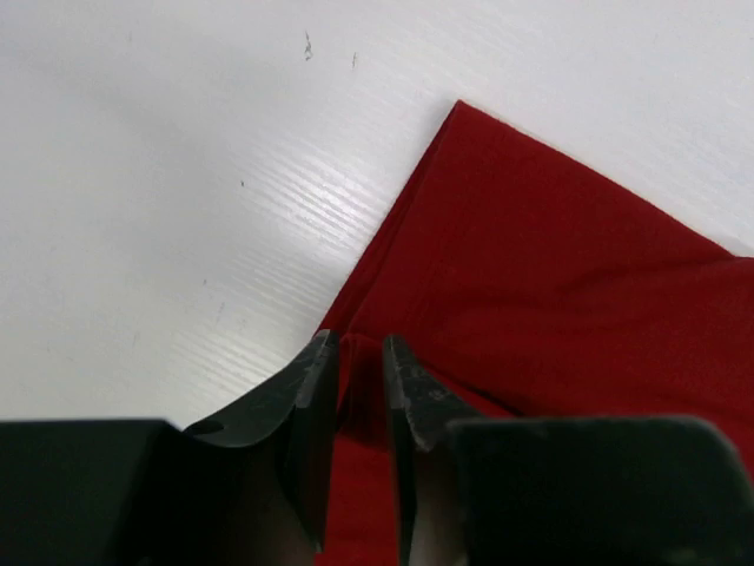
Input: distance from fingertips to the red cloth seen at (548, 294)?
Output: From the end effector fingertips to the red cloth it is 8.1 centimeters.
